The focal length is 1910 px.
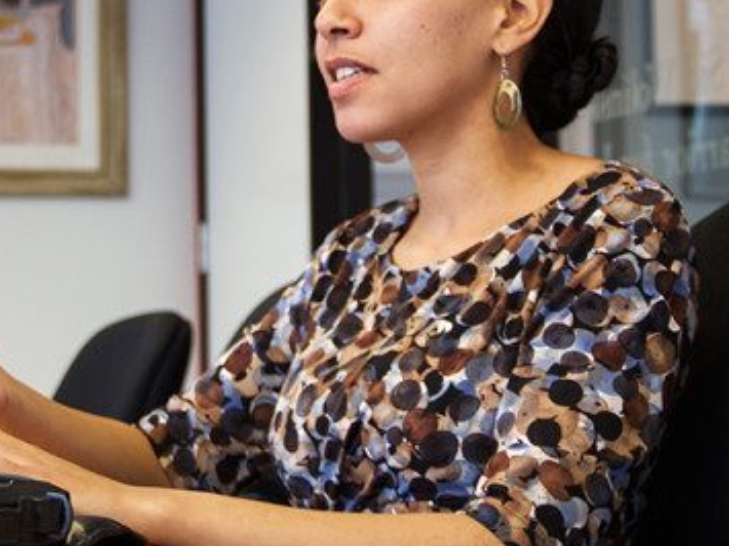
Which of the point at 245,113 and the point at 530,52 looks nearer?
the point at 530,52

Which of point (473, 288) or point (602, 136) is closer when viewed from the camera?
point (473, 288)

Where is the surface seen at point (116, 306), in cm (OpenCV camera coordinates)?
(-72, 10, 552)

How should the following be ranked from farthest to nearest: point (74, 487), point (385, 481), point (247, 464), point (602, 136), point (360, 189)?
point (360, 189)
point (602, 136)
point (247, 464)
point (385, 481)
point (74, 487)

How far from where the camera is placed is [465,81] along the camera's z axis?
184cm

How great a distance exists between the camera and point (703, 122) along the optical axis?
11.2 feet

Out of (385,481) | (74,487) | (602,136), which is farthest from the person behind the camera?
(602,136)

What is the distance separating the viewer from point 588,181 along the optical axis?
68.9 inches

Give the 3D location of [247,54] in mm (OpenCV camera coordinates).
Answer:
(-318, -596, 5184)

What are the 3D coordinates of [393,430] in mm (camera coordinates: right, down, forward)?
(25, 138, 1690)

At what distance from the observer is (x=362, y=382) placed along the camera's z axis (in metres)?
1.75

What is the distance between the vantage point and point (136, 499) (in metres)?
1.44

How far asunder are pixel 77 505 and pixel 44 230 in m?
4.09

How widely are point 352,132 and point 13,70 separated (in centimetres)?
374

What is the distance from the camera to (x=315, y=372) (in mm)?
1858

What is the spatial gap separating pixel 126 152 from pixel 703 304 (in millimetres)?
3981

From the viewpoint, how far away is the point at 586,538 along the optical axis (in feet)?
4.93

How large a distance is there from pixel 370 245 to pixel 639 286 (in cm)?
45

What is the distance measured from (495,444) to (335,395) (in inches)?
8.4

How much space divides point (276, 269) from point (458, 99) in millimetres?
3164

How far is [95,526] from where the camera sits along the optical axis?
1334 mm

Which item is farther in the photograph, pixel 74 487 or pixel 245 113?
pixel 245 113

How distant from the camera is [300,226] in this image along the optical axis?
4.80 meters
